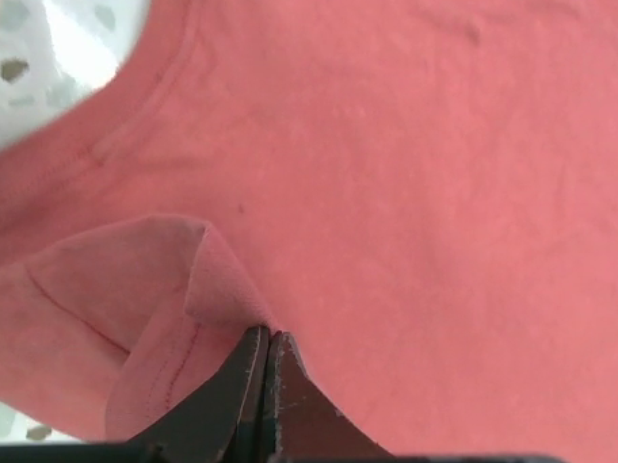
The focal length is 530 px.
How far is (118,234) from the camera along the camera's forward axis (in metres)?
0.23

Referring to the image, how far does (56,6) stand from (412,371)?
0.888ft

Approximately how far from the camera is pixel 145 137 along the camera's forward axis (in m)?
0.25

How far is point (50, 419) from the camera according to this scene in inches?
9.39

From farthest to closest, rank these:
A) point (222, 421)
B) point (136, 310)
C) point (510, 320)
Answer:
point (510, 320), point (136, 310), point (222, 421)

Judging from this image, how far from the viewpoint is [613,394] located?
0.38 metres

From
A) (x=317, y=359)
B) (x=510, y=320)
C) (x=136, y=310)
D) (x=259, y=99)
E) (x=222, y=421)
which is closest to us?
(x=222, y=421)

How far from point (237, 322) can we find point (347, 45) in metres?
0.18

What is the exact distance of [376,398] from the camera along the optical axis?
1.031 ft

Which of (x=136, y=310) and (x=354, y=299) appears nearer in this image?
(x=136, y=310)

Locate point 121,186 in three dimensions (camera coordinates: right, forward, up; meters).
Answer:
(-0.090, 0.253, 0.022)

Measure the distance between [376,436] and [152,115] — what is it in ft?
0.73

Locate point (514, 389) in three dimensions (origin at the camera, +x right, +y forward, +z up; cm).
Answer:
(13.7, 35.0, -10.6)

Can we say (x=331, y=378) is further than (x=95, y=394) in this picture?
Yes

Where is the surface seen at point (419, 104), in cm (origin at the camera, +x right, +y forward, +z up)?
(6.2, 30.4, 7.1)

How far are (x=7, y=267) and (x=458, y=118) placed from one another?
9.82 inches

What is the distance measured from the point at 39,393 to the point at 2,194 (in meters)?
0.09

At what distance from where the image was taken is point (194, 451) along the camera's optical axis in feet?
0.23

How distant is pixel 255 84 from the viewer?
27.1 cm

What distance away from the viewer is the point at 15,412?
24.6cm

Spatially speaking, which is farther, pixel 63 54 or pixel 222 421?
pixel 63 54

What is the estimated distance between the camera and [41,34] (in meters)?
0.24
